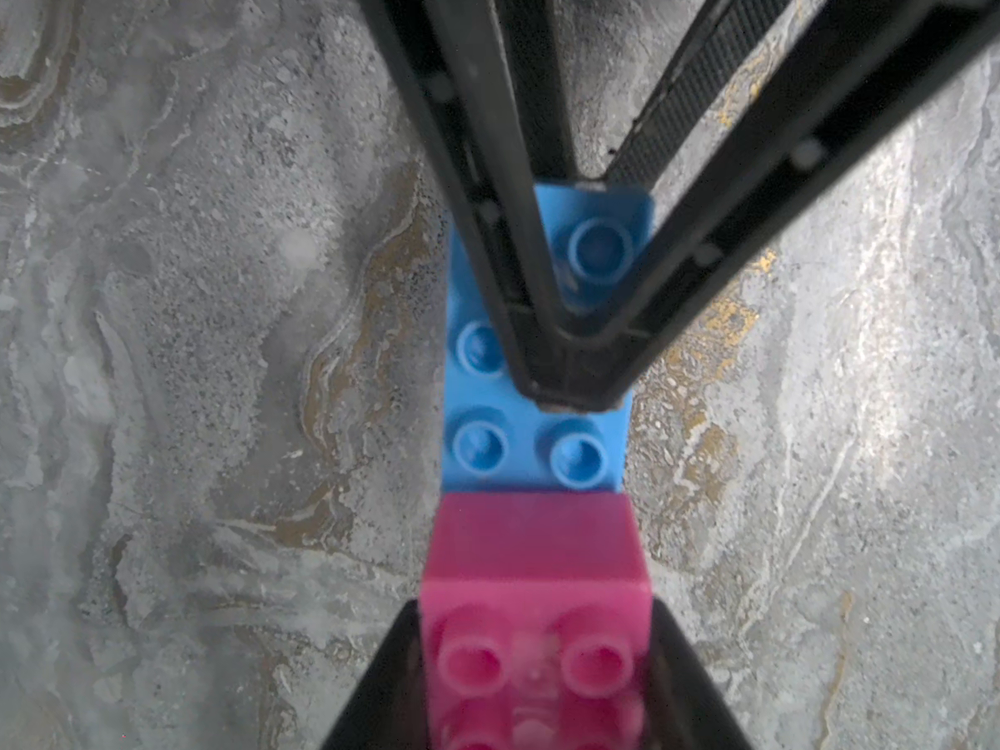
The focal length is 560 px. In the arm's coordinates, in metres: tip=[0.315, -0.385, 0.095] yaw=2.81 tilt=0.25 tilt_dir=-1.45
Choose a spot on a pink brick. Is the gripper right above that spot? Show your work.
Pink brick: at (536, 672)
Going straight down, the gripper lands at: (540, 633)
Offset right in the image ≈ 0.001 m
Offset up in the image ≈ 0.007 m (as if seen from straight overhead; perspective puts the point's pixel below the landing spot)
Image right, in the arm's axes = (cos(yaw), sin(yaw)) = (cos(2.81), sin(2.81)) = (-0.946, 0.326)
Image up, in the arm's axes = (-sin(yaw), cos(yaw)) = (-0.326, -0.946)
Move = offset right × image right + offset up × image up = 0.001 × (-0.946, 0.326) + 0.007 × (-0.326, -0.946) = (-0.003, -0.006) m
Goal = tip + move = (0.315, -0.385) + (-0.003, -0.006) = (0.312, -0.391) m
Distance to move = √((-0.003)² + (-0.006)²) = 0.007 m
Lined up (within 0.02 m)? 0.007 < 0.02, so yes
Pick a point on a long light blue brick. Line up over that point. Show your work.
Long light blue brick: at (536, 439)
Going straight down, the gripper lands at: (540, 633)
Offset right in the image ≈ -0.001 m
Offset up in the image ≈ 0.030 m
Image right, in the arm's axes = (cos(yaw), sin(yaw)) = (cos(2.81), sin(2.81)) = (-0.946, 0.326)
Image up, in the arm's axes = (-sin(yaw), cos(yaw)) = (-0.326, -0.946)
Move = offset right × image right + offset up × image up = -0.001 × (-0.946, 0.326) + 0.030 × (-0.326, -0.946) = (-0.009, -0.029) m
Goal = tip + move = (0.315, -0.385) + (-0.009, -0.029) = (0.306, -0.414) m
Distance to move = √((-0.009)² + (-0.029)²) = 0.030 m
Lined up before moving (within 0.02 m)? 0.030 ≥ 0.02, so no
